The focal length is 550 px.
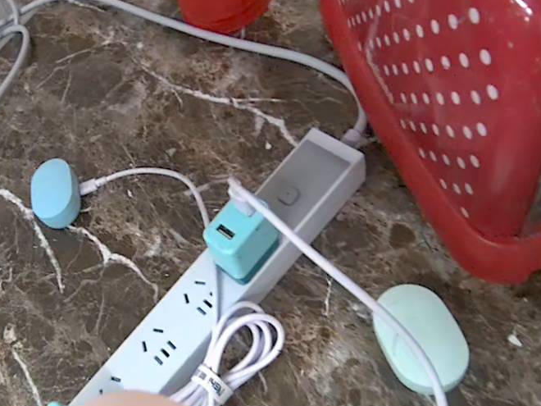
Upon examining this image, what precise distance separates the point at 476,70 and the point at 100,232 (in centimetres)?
29.4

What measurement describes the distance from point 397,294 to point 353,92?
169 millimetres

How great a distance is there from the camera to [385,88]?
0.405m

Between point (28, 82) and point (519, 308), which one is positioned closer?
point (519, 308)

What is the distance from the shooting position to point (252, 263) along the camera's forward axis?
1.174 ft

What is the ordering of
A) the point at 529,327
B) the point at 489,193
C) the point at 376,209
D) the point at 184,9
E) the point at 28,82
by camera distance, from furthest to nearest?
the point at 28,82 → the point at 184,9 → the point at 376,209 → the point at 529,327 → the point at 489,193

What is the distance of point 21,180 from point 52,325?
0.510 feet

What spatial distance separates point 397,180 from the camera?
1.405ft

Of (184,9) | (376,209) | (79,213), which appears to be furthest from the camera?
(184,9)

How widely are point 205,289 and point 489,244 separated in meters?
0.166

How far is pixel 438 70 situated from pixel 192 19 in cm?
28.1

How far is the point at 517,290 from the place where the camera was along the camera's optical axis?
0.378 metres

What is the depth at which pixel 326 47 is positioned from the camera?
1.646ft

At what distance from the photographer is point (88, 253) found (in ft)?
1.446

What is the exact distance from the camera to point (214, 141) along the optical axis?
1.557 feet

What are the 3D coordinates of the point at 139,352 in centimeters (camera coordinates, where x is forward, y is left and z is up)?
(35.8, 8.8, -9.4)

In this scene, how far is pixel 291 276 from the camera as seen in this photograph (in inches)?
15.87

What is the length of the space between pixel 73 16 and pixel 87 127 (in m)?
0.163

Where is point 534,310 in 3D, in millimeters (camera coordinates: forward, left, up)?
(371, -145, -60)

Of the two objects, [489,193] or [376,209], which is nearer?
[489,193]

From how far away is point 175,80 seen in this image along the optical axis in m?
0.518

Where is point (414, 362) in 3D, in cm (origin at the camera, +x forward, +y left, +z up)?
(33.9, -7.6, -8.5)
